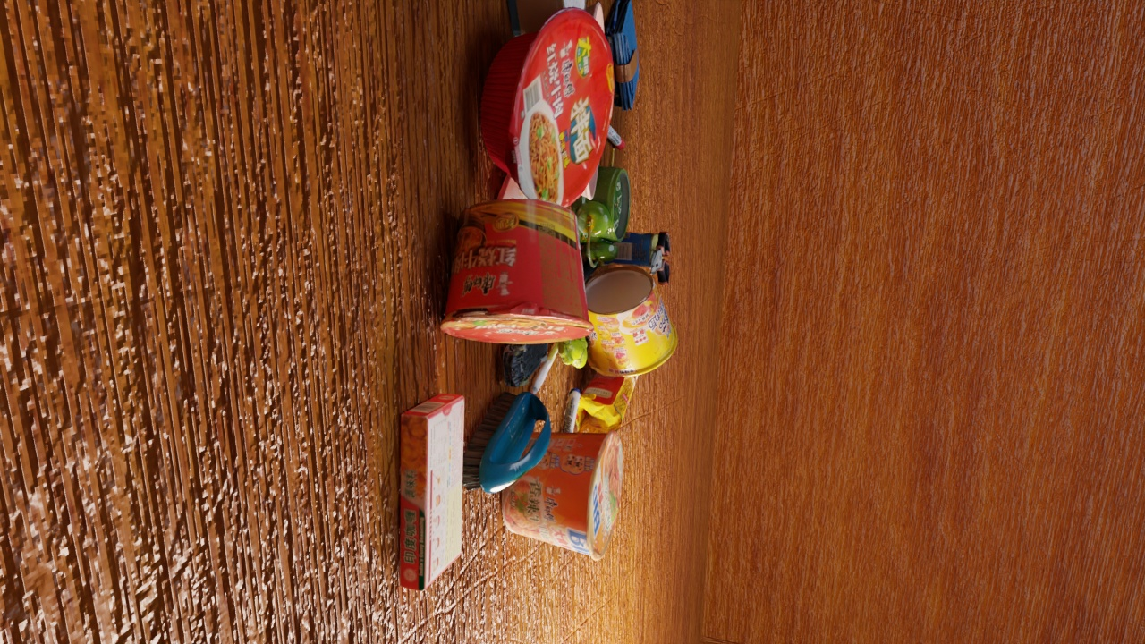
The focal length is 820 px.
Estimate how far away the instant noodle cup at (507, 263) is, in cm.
74.4
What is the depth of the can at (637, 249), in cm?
127.6
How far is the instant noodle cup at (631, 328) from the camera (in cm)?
118.2
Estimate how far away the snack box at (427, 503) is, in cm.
72.4
